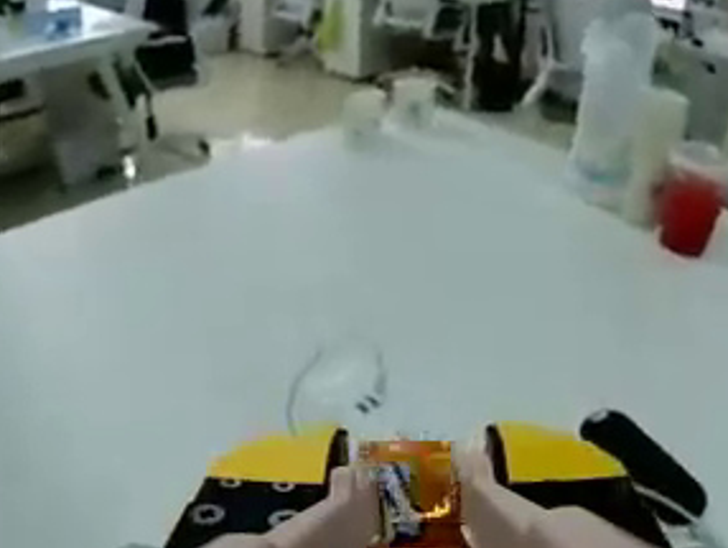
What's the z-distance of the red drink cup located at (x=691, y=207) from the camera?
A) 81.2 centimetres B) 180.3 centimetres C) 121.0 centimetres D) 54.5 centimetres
D)
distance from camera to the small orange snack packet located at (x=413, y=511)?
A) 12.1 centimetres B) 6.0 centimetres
A)
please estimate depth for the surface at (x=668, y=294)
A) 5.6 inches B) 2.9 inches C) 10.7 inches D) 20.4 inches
D)
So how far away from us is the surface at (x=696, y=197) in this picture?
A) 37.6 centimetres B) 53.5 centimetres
B)
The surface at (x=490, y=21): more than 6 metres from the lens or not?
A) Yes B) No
B)
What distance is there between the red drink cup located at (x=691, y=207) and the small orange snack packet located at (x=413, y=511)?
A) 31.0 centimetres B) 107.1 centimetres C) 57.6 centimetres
C)
